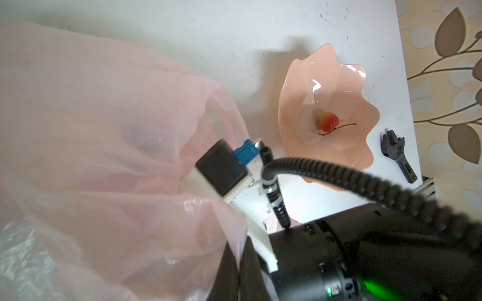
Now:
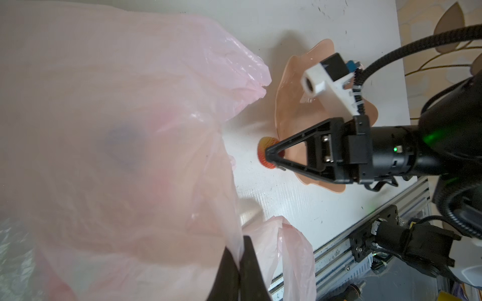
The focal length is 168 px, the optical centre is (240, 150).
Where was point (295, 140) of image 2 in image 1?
moved
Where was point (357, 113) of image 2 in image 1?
moved
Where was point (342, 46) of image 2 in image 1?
[344, 50]
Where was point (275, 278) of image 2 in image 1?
hidden
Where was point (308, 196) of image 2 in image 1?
[311, 195]
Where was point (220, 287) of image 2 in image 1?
on the gripper
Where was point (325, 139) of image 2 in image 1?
moved
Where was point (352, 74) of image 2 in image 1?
moved
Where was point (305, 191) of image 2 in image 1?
[308, 191]
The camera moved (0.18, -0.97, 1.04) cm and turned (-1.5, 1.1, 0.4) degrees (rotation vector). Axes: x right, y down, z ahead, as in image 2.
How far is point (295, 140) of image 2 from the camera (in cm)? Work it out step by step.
Same point in image 1: it moved, so can't triangulate
Depth: about 21.5 cm
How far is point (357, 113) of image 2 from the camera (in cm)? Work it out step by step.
Same point in image 1: it moved, so can't triangulate
Depth: about 20.7 cm
